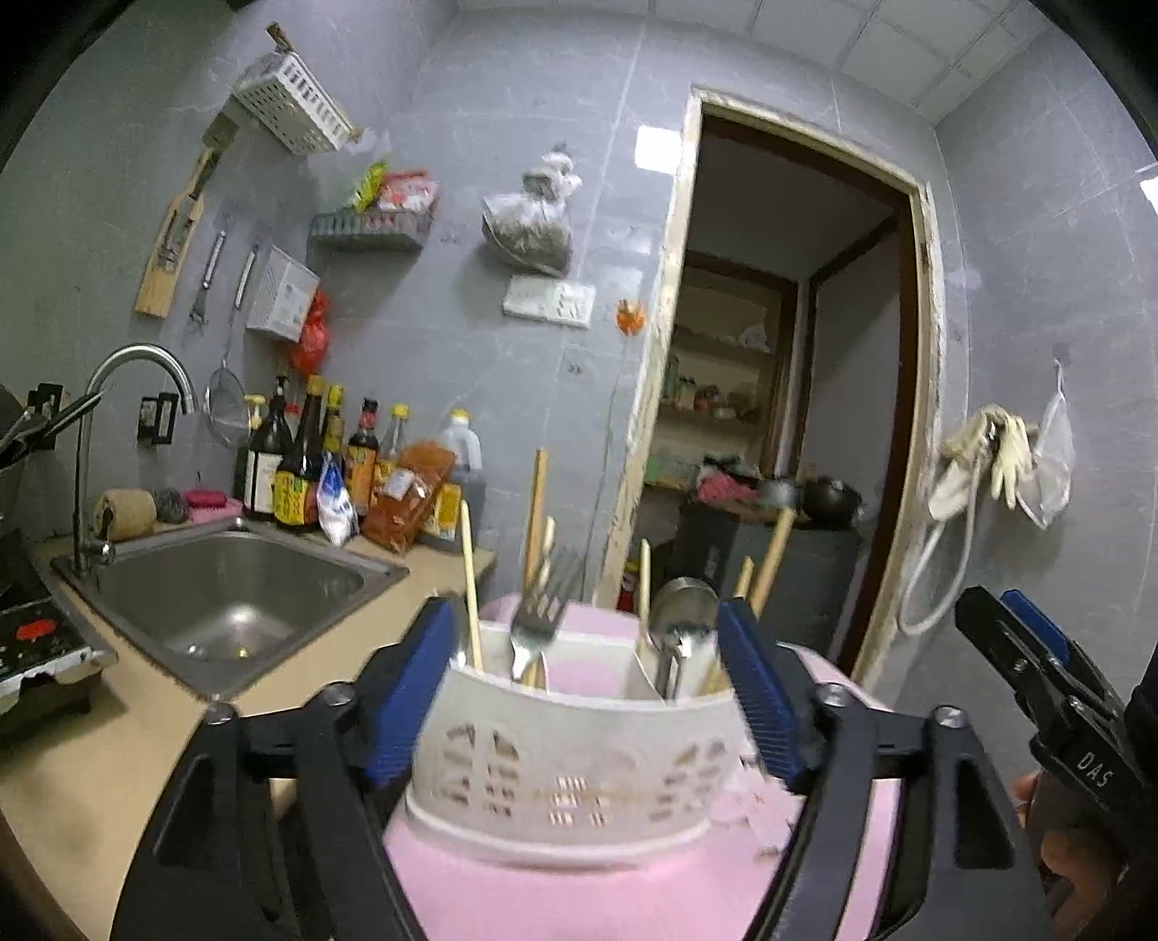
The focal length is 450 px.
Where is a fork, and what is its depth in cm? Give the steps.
Position in the image: (541, 612)
Edge pixels: (519, 604), (560, 623)
Size in the image = √((560 - 519)² + (623 - 604)²) = 45 px
Real size ≈ 2.3 cm
Depth = focal length × real size / size in the image = 450 × 2.3 / 45 = 23.0 cm
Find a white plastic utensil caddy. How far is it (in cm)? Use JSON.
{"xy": [525, 776], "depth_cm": 17.2}
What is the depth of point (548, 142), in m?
0.78
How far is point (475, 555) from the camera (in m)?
0.79
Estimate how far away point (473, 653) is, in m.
0.21
